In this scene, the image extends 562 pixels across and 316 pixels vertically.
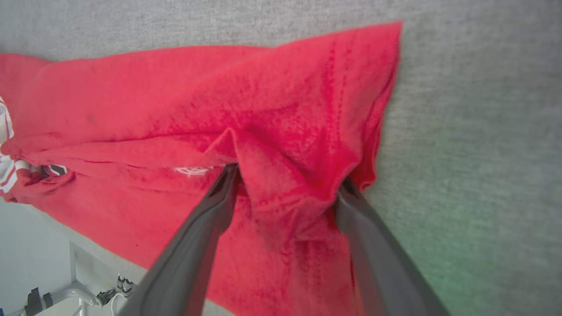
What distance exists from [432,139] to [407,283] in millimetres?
46

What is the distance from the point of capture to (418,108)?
0.234 feet

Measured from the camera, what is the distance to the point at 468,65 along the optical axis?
6.1 cm

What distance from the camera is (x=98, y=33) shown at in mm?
129

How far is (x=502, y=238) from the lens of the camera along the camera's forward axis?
65mm

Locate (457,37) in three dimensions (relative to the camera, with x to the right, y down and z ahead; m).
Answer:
(0.053, -0.035, 0.061)

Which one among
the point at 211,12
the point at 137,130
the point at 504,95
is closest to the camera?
the point at 504,95

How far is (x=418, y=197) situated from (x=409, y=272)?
2.9cm

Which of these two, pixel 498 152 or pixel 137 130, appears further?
pixel 137 130

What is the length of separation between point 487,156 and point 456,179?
0.011 m

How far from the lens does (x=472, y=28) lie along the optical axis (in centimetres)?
5.9

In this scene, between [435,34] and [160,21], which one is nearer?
[435,34]

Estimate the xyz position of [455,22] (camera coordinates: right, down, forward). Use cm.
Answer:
(5.2, -3.9, 6.1)

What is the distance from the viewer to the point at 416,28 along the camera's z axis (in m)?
0.065

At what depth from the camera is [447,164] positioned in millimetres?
70

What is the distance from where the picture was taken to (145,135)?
0.431ft

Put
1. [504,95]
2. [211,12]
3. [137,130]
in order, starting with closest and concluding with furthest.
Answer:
[504,95]
[211,12]
[137,130]

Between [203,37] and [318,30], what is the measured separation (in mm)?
56

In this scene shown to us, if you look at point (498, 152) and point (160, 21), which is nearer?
point (498, 152)

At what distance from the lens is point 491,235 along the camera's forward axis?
6.7 centimetres

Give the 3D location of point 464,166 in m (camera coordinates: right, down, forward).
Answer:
(0.060, 0.004, 0.067)

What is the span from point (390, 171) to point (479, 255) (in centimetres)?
4.0

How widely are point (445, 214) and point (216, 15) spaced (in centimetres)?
12.1
